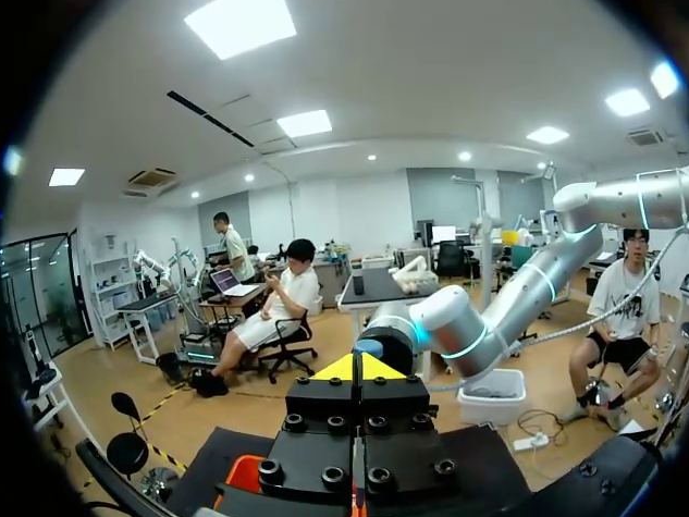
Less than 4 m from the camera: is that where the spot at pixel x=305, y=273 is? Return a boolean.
true
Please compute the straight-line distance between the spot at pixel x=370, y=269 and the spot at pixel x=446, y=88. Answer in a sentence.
The real-world distance between the spot at pixel x=370, y=269 and the spot at pixel x=446, y=88 is approximately 2.17 m.
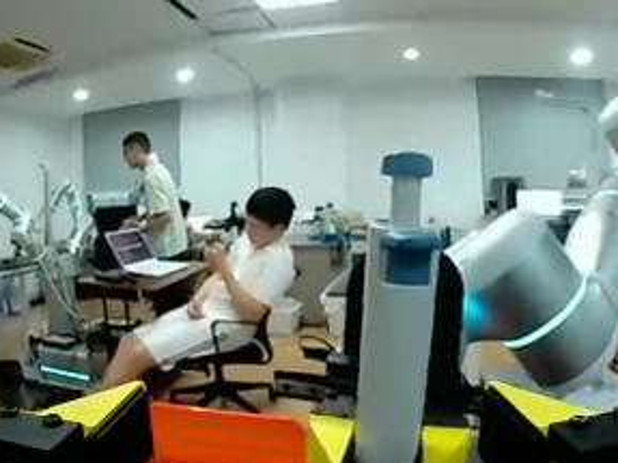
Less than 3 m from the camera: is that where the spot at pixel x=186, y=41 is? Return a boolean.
false
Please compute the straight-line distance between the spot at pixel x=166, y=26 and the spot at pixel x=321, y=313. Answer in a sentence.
The real-world distance between the spot at pixel x=166, y=26 and the spot at pixel x=321, y=313 is approximately 2.81 m.
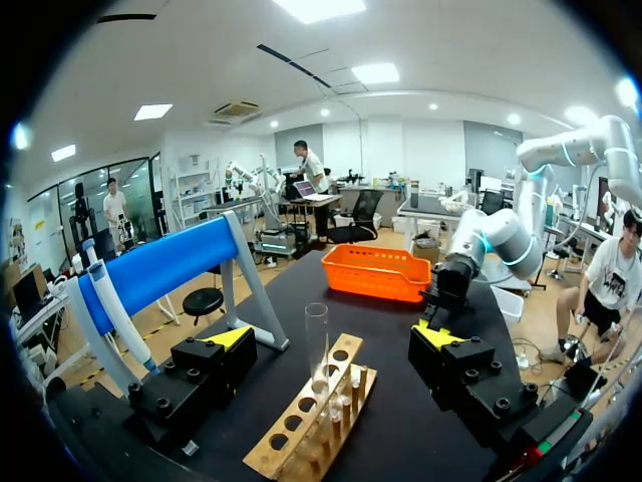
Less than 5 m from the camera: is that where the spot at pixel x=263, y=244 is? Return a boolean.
true
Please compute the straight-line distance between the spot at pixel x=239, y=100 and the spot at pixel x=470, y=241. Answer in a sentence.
The real-world distance between the spot at pixel x=239, y=100 and the spot at pixel x=470, y=241 is approximately 4.06 m.
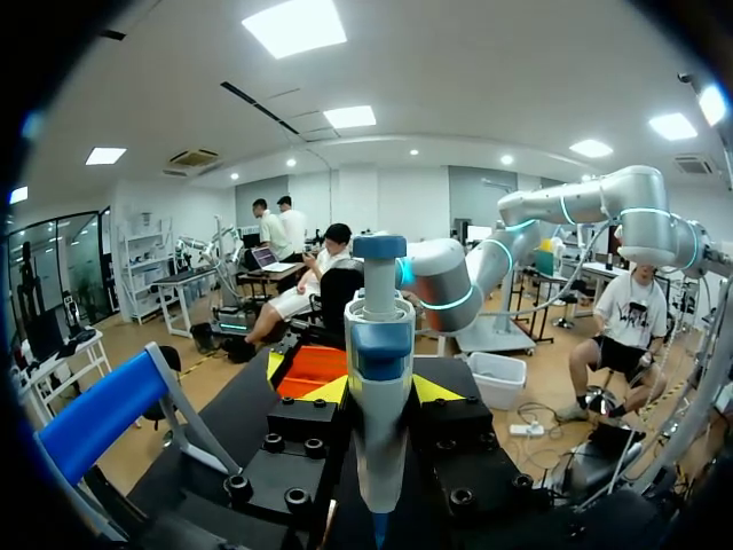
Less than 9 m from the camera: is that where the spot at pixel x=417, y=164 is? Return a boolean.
true
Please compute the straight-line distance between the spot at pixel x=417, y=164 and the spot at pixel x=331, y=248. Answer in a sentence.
The real-world distance between the spot at pixel x=417, y=164 and the spot at pixel x=331, y=248 is approximately 3.63 m.
